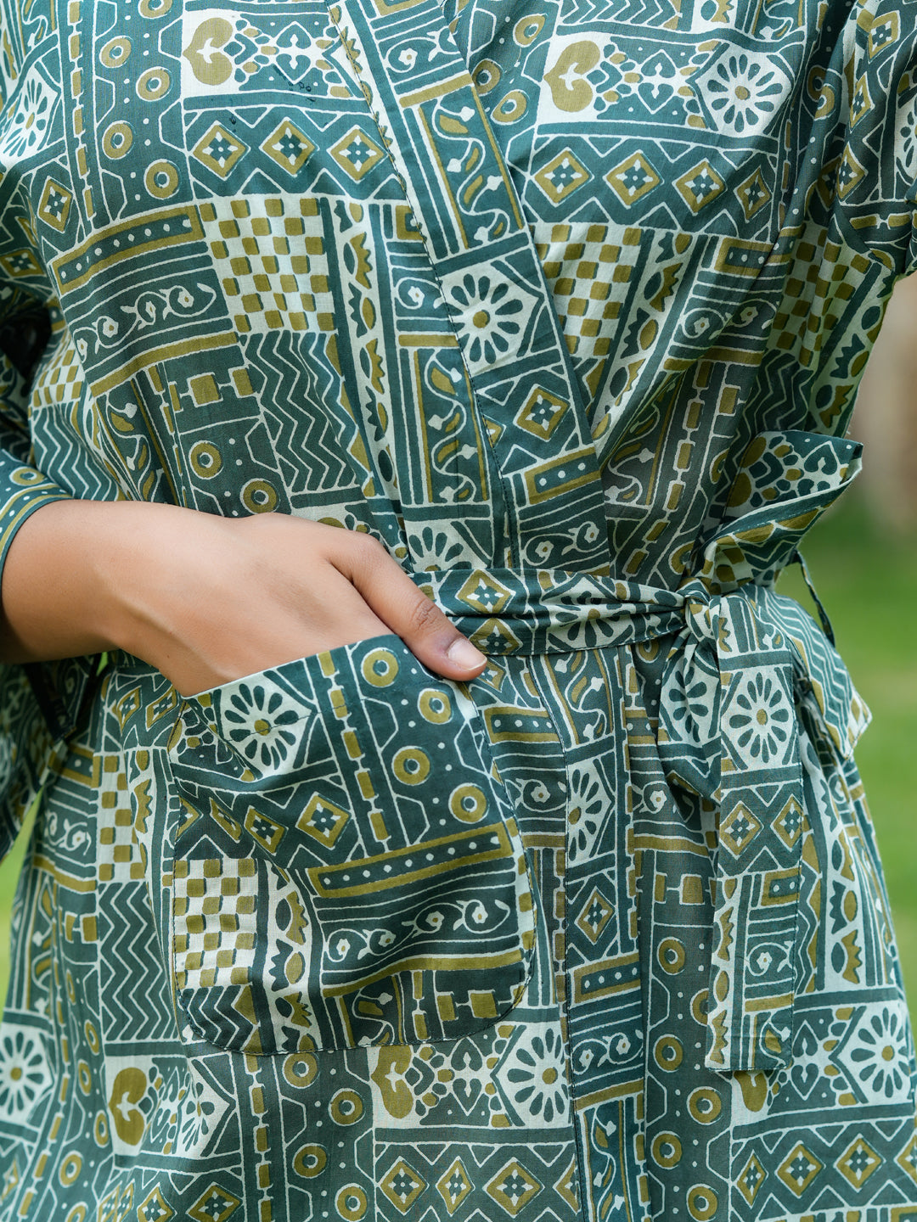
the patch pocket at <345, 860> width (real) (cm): 16
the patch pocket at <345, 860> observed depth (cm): 93
